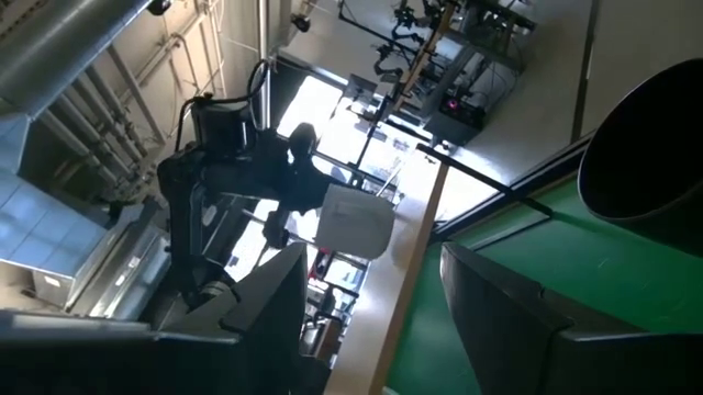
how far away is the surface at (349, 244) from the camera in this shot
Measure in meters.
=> Approximately 0.439 meters.
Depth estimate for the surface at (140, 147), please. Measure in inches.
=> Approximately 151.3 inches.
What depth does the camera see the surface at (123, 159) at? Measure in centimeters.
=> Approximately 370.4 centimeters.
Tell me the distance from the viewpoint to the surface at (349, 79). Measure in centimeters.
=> Approximately 472.5 centimeters.
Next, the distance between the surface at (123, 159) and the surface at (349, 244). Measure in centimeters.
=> Approximately 405.9 centimeters.
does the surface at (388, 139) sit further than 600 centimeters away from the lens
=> No.
